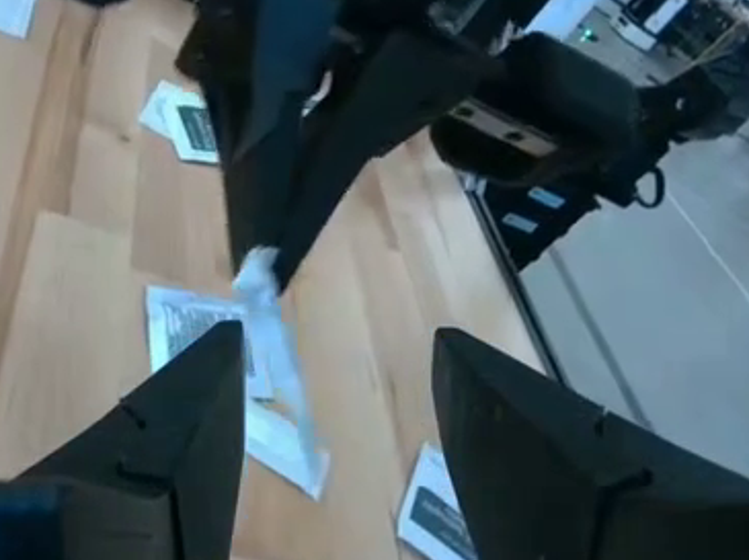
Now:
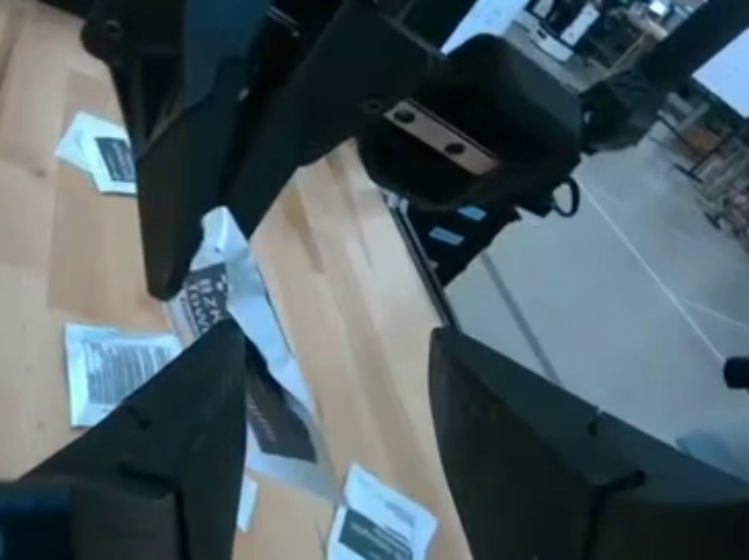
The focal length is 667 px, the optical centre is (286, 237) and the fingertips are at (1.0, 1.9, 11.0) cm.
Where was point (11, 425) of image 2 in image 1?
[94, 379]
